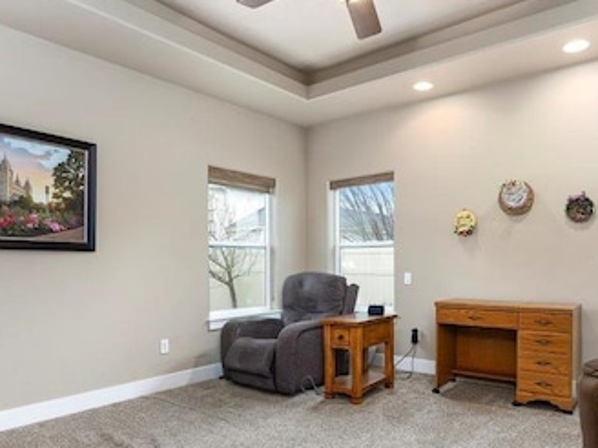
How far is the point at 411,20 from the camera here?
3.90 metres

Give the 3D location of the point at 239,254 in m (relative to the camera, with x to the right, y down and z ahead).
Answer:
(-0.61, 0.35, 5.29)

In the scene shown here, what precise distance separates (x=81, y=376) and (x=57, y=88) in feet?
7.34

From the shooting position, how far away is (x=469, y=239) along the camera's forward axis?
14.4ft

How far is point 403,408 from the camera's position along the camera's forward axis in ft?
11.5

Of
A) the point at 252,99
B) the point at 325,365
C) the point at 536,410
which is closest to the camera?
the point at 536,410

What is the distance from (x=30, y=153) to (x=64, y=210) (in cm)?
46

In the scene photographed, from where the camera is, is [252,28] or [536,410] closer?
[536,410]

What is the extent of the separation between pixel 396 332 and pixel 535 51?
292 cm

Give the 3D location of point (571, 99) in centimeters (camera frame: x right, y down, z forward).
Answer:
(233, -106, 384)

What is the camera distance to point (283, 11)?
3842 millimetres

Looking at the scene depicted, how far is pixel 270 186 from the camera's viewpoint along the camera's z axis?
5.49 m

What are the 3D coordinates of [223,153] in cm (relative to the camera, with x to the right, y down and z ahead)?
(-73, -70, 507)

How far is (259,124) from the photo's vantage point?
543 cm

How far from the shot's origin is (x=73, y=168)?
3987 mm

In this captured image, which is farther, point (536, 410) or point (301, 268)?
point (301, 268)

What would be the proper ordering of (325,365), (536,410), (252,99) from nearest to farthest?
(536,410) < (325,365) < (252,99)

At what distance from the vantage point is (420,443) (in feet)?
9.22

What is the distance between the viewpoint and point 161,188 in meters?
4.57

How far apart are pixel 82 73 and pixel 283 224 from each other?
7.97ft

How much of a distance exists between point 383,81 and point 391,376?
271cm

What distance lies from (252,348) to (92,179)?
1.91 metres

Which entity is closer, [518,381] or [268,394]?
[518,381]
